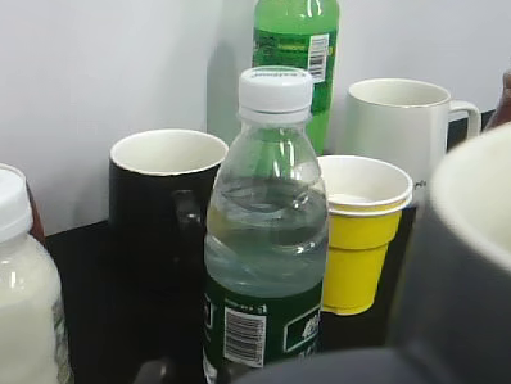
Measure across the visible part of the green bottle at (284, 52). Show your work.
Physical span ≈ 5.7 cm
Endpoints: (254, 51), (334, 54)
Apparent span = √((334 − 254)² + (54 − 51)²) = 80 px
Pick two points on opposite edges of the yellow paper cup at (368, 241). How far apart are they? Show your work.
Physical span ≈ 9.7 cm
Endpoints: (366, 158), (370, 306)
Apparent span = √((370 − 366)² + (306 − 158)²) = 148 px
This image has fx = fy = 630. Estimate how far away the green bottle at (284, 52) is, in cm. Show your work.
Distance from the camera = focal length × physical span ÷ apparent span = 630 × 5.7 ÷ 80 = 44.9 cm
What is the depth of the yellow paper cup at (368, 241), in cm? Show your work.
Distance from the camera = focal length × physical span ÷ apparent span = 630 × 9.7 ÷ 148 = 41.3 cm
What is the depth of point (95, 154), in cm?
49.7
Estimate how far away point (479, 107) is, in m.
0.740
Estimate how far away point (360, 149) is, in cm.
54.2
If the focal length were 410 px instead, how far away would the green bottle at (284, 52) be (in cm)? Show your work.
Distance from the camera = focal length × physical span ÷ apparent span = 410 × 5.7 ÷ 80 = 29.2 cm
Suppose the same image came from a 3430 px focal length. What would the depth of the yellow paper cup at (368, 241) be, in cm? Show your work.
Distance from the camera = focal length × physical span ÷ apparent span = 3430 × 9.7 ÷ 148 = 224.8 cm
